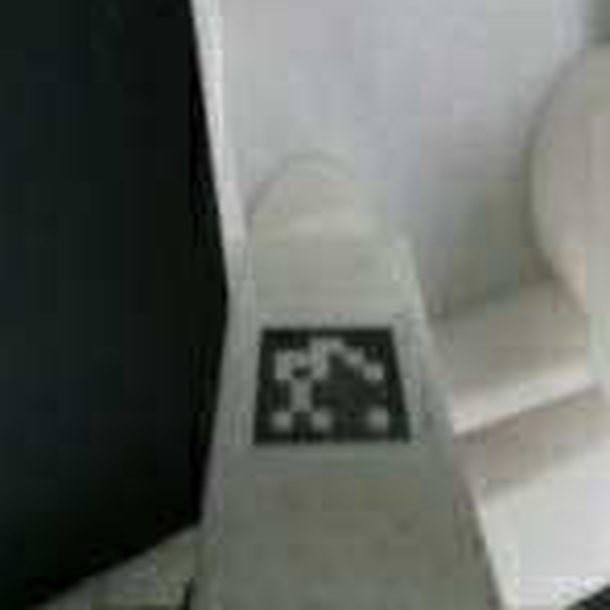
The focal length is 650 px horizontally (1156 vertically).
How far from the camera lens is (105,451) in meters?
0.156

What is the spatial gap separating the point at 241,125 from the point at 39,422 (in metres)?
0.062

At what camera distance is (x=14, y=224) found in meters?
0.143

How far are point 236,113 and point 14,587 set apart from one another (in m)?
0.086

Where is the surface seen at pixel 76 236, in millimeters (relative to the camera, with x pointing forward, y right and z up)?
(145, -51, 9)

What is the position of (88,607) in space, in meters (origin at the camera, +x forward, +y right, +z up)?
(0.155, -0.052, -0.041)

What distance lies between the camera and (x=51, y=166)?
0.466 feet

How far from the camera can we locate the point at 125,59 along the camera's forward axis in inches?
5.48

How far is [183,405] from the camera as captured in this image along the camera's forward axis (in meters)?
0.156

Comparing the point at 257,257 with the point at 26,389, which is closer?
the point at 257,257

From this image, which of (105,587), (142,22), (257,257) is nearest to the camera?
(257,257)

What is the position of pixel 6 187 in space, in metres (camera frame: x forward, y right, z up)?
(0.142, -0.065, 0.014)

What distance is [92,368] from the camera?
15.2 cm

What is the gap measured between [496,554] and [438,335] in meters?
0.032

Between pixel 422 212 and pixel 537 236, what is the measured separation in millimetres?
28

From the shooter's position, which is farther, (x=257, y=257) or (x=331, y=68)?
(x=331, y=68)

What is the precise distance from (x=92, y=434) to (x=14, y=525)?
0.023 m

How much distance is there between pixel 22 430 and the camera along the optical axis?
15.3 centimetres

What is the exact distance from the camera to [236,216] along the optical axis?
0.361ft

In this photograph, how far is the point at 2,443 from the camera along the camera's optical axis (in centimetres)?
15.3

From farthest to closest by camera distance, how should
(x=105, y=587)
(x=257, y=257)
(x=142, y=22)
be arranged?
(x=105, y=587)
(x=142, y=22)
(x=257, y=257)

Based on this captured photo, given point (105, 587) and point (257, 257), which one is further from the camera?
point (105, 587)

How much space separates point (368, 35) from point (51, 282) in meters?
0.078
